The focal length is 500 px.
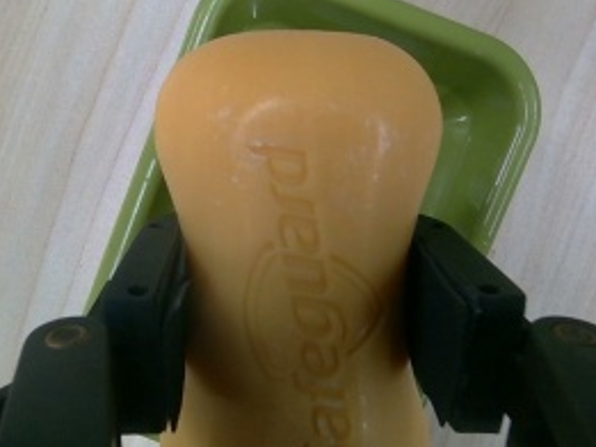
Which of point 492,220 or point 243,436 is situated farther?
point 492,220

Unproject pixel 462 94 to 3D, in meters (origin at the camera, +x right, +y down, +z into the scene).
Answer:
(0.046, -0.037, 0.147)

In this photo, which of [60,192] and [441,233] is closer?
[441,233]

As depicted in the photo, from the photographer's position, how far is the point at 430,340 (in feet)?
0.276

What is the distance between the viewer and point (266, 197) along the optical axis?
0.076 metres

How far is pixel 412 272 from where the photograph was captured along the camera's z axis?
9.1 cm

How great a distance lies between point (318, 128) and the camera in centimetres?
7.5

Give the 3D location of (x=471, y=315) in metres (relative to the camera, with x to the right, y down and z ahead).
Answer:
(0.024, 0.013, 0.073)

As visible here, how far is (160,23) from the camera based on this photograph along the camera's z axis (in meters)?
0.155

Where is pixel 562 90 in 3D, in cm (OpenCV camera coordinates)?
(8.4, -4.3, 16.8)

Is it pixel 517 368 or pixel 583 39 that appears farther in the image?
pixel 583 39

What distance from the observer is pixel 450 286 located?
0.258 ft

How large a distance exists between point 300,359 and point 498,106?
0.093 metres

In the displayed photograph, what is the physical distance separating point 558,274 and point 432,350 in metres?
0.109

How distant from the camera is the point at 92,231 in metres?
0.157

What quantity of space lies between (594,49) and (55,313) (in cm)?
19.5

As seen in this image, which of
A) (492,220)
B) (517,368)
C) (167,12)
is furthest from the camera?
(167,12)

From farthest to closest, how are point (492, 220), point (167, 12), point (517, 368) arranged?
1. point (167, 12)
2. point (492, 220)
3. point (517, 368)

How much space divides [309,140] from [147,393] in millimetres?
44

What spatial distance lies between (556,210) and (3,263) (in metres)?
0.182

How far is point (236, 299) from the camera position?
8.0 centimetres

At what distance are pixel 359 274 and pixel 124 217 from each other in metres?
0.069

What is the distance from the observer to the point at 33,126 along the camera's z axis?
0.153 meters
